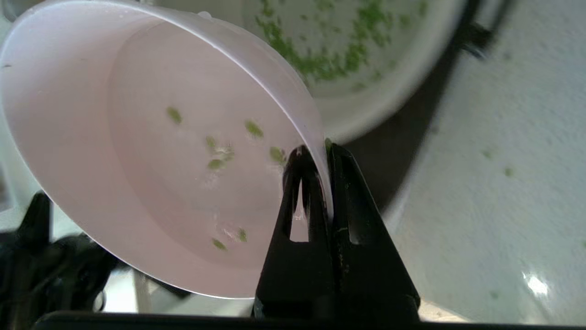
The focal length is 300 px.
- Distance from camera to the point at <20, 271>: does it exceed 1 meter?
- Nope.
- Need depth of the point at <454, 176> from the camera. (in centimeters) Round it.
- About 34 centimeters.
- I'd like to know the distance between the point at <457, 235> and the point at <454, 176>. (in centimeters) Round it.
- Close to 8 centimeters.
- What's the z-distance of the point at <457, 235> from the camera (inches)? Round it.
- Estimated at 14 inches.
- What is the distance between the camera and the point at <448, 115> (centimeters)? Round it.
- Somewhere near 33 centimeters.
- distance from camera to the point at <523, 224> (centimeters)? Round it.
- About 33 centimeters from the camera.
